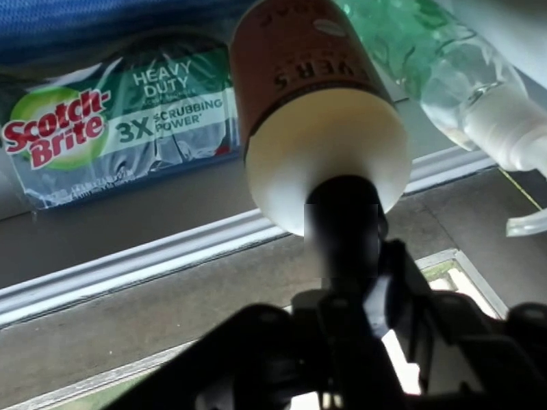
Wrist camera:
What's nearer the camera in this picture, the spot at (x=507, y=111) or the sponge pack at (x=109, y=126)?
[a] the spot at (x=507, y=111)
[b] the sponge pack at (x=109, y=126)
a
Which is nearer in depth, the spot at (x=108, y=142) or the spot at (x=34, y=384)?
[a] the spot at (x=108, y=142)
[b] the spot at (x=34, y=384)
a
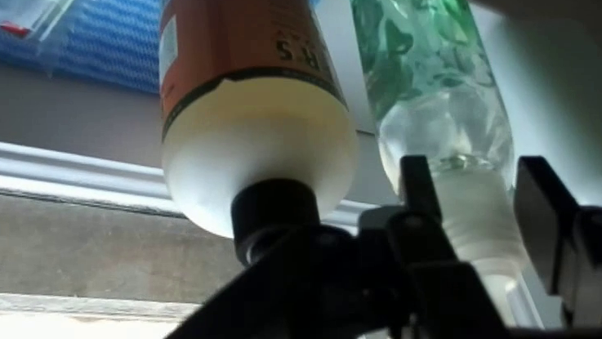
What's nearer the camera in this picture, the spot at (x=137, y=129) or the small Purell bottle at (x=424, y=36)?
[a] the small Purell bottle at (x=424, y=36)
[b] the spot at (x=137, y=129)
a
Which is nearer in depth, the spot at (x=395, y=0) or the spot at (x=328, y=227)?
[a] the spot at (x=328, y=227)
[b] the spot at (x=395, y=0)
a
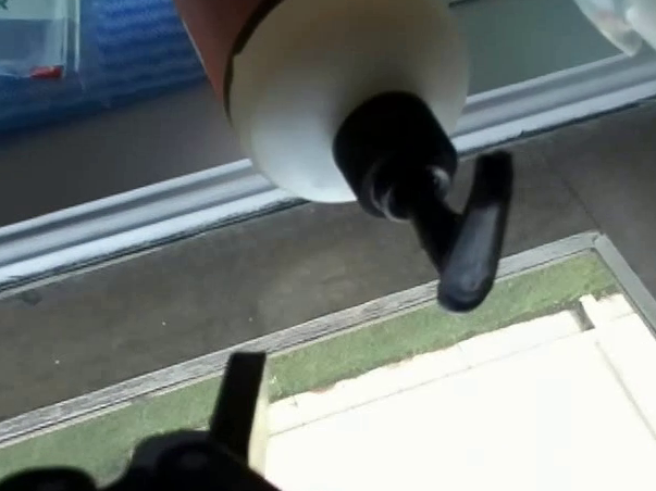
What's nearer the camera in this picture, the orange bottle at (x=329, y=55) or the spot at (x=618, y=103)?
[a] the orange bottle at (x=329, y=55)
[b] the spot at (x=618, y=103)
a
Which is nearer in depth, the spot at (x=159, y=338) or the spot at (x=237, y=447)?
[a] the spot at (x=159, y=338)
[b] the spot at (x=237, y=447)
b
